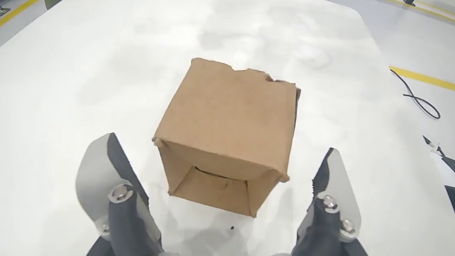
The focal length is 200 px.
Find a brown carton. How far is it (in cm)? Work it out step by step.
Pixel: (223, 138)
Endpoints: (161, 119), (289, 152)
Apparent size = √((289 - 161)² + (152 - 119)²) = 132 px
True size ≈ 7.1 cm
Depth = focal length · true size / apparent size = 200 · 7.1 / 132 = 10.8 cm
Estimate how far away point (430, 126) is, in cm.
116.7
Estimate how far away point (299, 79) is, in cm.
28.4
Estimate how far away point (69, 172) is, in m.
0.170
